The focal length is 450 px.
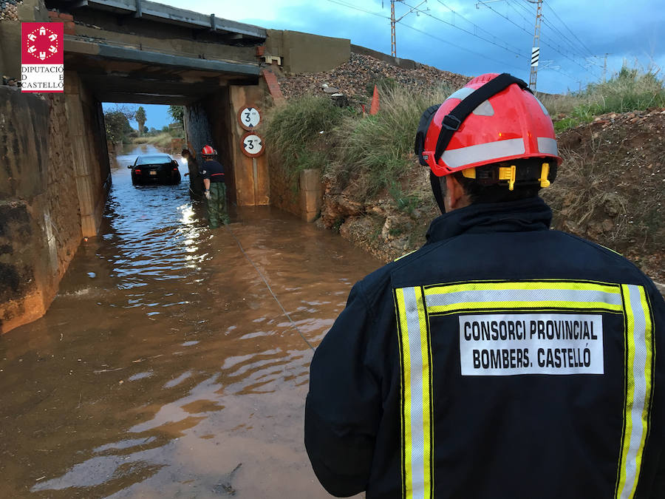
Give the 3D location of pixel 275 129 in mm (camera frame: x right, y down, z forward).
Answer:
(-1432, -3012, 11250)

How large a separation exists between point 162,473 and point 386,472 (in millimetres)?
2211

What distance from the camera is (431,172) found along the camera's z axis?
1.38 meters

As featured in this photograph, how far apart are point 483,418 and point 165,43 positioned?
40.1 ft

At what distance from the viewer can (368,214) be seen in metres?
8.14

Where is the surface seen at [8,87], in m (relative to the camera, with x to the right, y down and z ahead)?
(-3.46, -1.73, 4.80)

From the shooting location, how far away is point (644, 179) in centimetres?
480

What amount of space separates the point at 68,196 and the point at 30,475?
623 cm

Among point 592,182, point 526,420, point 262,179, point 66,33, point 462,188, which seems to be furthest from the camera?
point 262,179

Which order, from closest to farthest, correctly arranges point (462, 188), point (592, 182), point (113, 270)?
point (462, 188)
point (592, 182)
point (113, 270)

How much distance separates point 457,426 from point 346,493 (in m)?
0.44

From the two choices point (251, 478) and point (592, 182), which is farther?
point (592, 182)

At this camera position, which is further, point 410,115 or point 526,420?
point 410,115

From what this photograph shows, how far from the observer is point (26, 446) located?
3.12m

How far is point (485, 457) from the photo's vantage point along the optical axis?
1100mm

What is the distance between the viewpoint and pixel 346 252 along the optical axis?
25.5 ft

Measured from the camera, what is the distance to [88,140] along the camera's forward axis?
10.4 metres

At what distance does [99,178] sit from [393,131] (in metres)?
8.51

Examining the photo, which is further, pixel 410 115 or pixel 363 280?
pixel 410 115

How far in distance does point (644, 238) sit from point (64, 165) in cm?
871

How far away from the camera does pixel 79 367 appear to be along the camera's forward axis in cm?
418

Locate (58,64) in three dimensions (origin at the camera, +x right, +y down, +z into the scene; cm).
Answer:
(-362, -244, 595)

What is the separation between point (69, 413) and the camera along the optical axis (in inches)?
137
